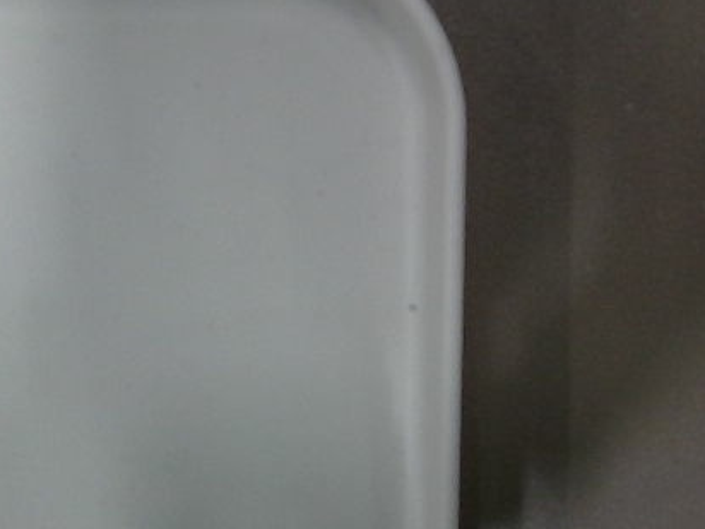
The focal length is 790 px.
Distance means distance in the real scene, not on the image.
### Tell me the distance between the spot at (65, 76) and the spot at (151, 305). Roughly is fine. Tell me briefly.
That's roughly 4 cm.

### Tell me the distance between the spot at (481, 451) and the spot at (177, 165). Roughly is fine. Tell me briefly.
That's roughly 8 cm.

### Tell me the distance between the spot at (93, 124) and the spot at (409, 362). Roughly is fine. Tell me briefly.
That's roughly 7 cm.

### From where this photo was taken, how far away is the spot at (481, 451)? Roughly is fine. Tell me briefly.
16 cm.

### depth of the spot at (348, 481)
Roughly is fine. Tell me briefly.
Somewhere near 15 cm.

